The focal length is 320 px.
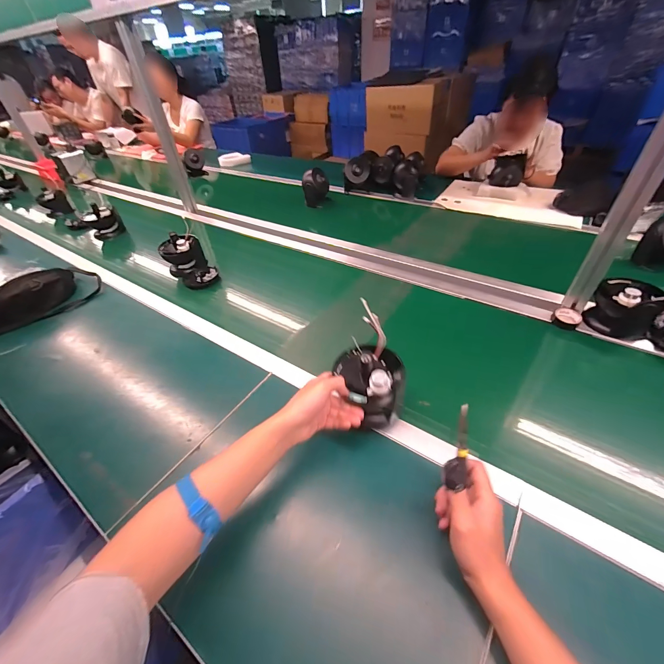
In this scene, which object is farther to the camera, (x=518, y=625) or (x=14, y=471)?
(x=14, y=471)

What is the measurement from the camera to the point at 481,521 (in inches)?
13.66

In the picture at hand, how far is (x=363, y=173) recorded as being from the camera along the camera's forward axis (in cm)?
131.5

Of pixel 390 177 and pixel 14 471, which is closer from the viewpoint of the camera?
pixel 14 471

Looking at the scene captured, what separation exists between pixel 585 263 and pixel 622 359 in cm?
24.1

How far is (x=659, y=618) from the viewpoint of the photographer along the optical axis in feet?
1.124

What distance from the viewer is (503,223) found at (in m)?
0.925

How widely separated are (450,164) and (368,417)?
1.286 metres

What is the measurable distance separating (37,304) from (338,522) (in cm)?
101.3

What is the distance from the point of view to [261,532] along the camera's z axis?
1.435ft

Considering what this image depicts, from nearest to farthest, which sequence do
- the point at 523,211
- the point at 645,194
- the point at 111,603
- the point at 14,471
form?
the point at 111,603, the point at 645,194, the point at 14,471, the point at 523,211

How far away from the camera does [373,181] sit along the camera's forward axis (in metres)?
1.321

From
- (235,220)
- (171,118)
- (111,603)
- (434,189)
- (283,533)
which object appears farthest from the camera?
(171,118)

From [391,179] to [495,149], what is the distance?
1.328 ft

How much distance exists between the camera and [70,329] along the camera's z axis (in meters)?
0.879

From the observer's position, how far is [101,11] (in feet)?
2.777

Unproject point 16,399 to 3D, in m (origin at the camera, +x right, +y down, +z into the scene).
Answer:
(-0.776, 0.166, 0.781)

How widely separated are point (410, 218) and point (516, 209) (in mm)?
377

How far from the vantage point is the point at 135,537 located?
34.5 cm

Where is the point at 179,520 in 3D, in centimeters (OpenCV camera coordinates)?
(-17.9, 22.0, 37.2)

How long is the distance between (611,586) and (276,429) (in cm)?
43.7

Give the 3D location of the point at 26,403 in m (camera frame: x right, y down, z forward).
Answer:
(-0.761, 0.179, 0.791)

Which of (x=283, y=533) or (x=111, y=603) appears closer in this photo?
(x=111, y=603)
